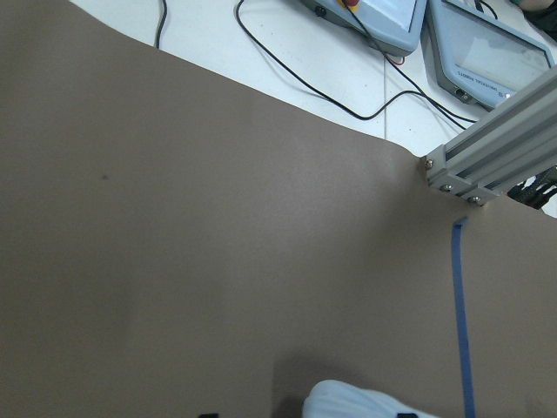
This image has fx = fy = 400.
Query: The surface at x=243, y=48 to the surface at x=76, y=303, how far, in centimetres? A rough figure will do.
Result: 38 cm
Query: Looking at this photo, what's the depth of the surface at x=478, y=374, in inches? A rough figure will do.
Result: 12 in
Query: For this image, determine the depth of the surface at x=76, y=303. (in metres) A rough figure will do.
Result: 0.21 m
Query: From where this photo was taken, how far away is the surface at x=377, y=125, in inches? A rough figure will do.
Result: 21 in
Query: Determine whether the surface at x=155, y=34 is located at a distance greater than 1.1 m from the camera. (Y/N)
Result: N
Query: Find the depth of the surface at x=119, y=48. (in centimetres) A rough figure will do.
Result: 29 cm
